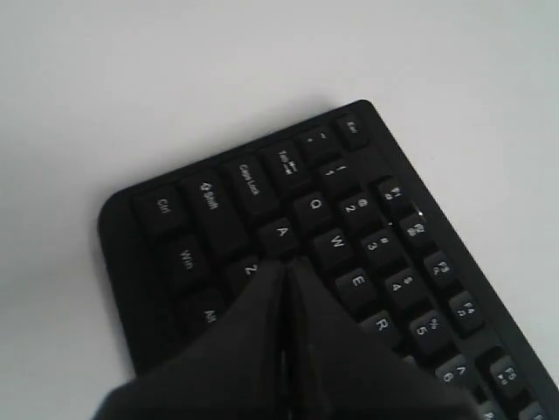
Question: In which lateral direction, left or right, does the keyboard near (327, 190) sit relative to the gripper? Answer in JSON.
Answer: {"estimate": "right"}

